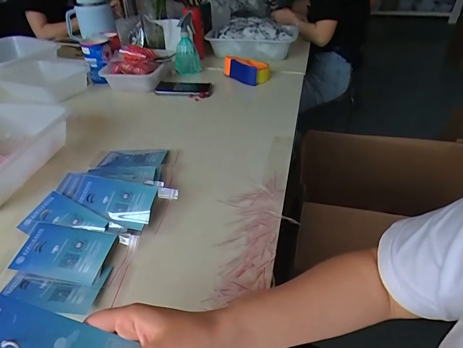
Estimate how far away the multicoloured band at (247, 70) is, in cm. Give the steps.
Edge pixels: (223, 67), (270, 75)
Actual span ~ 14.8 cm
Span in pixels = sqrt((270 - 223)**2 + (75 - 67)**2) = 48 px
Focal length ~ 310 px
Distance from the camera = focal length * actual span / span in pixels = 310 * 14.8 / 48 = 95.6 cm
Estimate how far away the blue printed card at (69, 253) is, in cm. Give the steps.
Edge pixels: (8, 268), (117, 237)
Actual span ~ 16.7 cm
Span in pixels = sqrt((117 - 8)**2 + (268 - 237)**2) = 113 px
Distance from the camera = focal length * actual span / span in pixels = 310 * 16.7 / 113 = 45.8 cm
